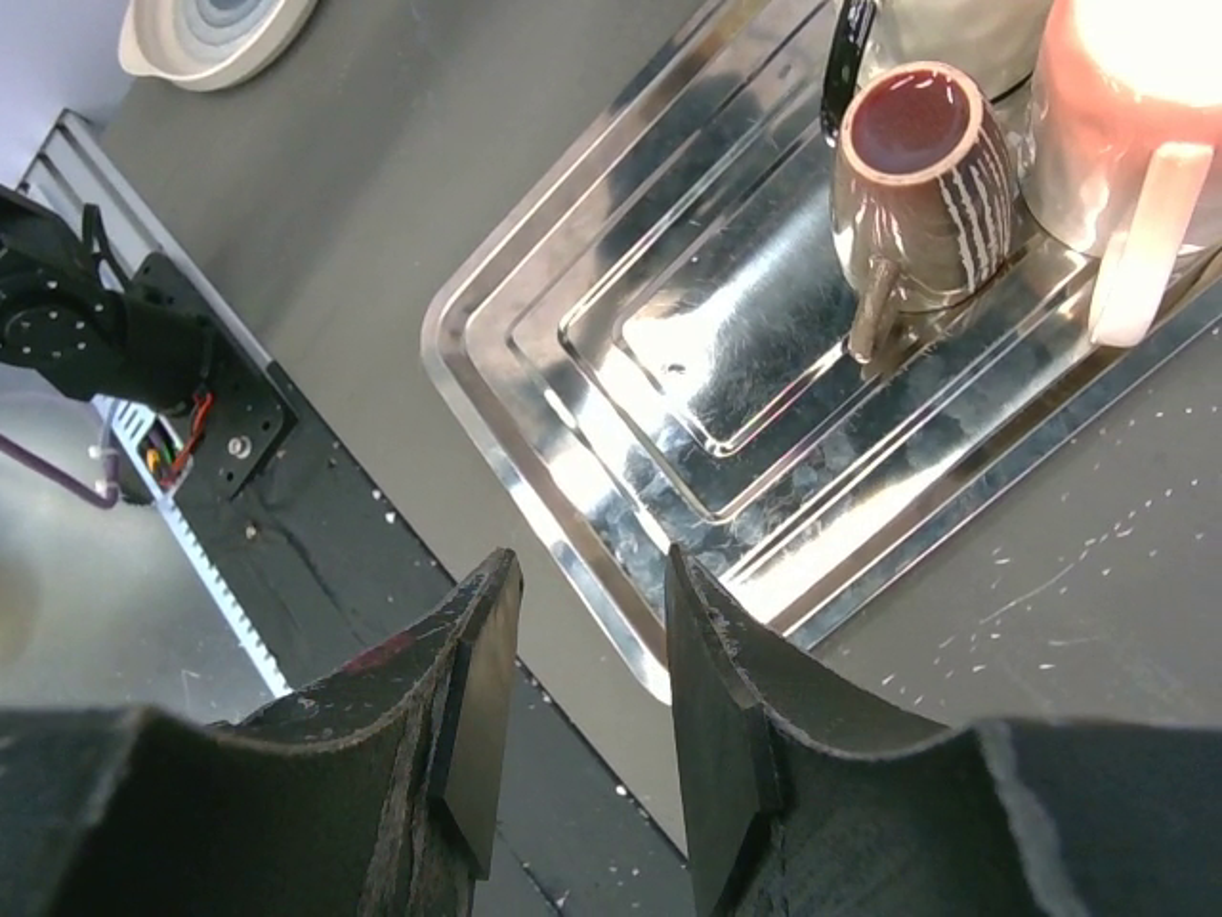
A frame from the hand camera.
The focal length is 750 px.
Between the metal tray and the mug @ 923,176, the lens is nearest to the mug.
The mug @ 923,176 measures 6.0 cm across.
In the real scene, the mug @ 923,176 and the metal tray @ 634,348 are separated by 16.0 cm, point to point.
